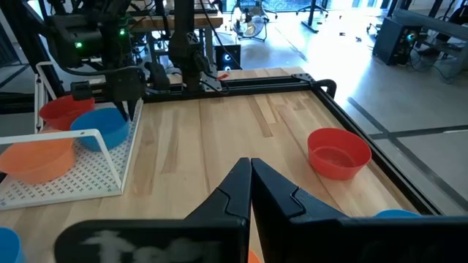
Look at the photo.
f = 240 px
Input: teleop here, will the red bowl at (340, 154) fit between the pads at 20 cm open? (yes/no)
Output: yes
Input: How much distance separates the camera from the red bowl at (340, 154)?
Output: 51.0 cm
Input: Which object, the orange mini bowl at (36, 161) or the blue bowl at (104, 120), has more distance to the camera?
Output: the blue bowl
